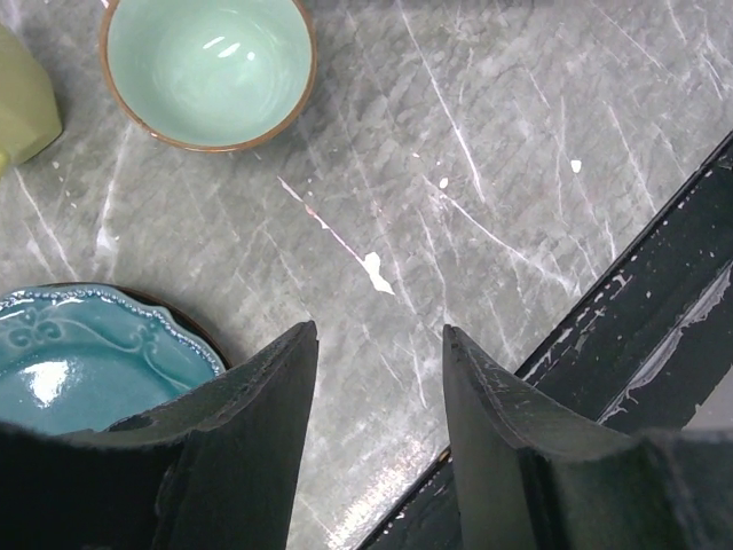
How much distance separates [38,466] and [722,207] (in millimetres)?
464

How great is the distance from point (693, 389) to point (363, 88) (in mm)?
335

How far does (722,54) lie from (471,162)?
24.5 centimetres

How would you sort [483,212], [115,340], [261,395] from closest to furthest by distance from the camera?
[261,395] → [115,340] → [483,212]

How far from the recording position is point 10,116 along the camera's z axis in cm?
28.0

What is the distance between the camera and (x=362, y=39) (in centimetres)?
36.8

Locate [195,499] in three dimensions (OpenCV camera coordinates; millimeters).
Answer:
(-22, 29, 64)

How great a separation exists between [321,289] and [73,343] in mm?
150

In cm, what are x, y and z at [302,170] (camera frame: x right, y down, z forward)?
(-4.4, -7.4, 35.4)

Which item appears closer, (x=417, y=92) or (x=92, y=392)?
(x=92, y=392)

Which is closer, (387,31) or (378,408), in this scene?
(378,408)

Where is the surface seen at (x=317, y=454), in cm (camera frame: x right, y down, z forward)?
(-3.2, 12.1, 33.4)

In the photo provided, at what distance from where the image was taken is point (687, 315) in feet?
1.192

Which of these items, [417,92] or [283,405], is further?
[417,92]

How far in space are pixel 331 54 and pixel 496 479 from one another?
0.354 meters

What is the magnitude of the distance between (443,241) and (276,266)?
0.392 ft

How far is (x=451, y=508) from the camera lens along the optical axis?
13.25 inches

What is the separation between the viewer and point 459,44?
37.4cm

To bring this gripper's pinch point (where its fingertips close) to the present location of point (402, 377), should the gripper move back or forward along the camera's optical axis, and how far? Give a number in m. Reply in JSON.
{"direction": "forward", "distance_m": 0.195}

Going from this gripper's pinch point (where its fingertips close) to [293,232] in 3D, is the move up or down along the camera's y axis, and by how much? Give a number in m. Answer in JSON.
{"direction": "up", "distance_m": 0.048}

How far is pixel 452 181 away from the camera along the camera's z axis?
1.187 ft

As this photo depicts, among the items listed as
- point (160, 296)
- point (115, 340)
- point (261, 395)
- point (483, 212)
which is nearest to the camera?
point (261, 395)

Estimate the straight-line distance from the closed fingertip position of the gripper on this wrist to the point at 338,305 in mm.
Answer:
198

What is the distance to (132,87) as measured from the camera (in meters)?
0.296

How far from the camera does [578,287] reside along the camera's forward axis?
14.22 inches

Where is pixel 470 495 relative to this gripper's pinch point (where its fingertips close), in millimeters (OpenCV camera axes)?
(17, 25, -54)

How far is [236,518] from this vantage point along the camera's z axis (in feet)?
0.263
